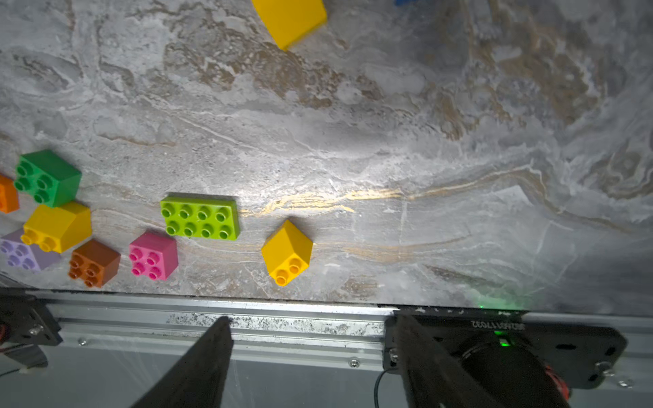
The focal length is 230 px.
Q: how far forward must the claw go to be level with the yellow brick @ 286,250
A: 8.2 cm forward.
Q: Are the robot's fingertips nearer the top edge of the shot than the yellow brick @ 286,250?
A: No.
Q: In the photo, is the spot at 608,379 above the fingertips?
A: No.
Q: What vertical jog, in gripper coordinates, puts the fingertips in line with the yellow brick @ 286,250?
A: The gripper should go 2.5 cm down.
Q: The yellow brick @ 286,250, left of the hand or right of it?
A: Pretty sure it's left.
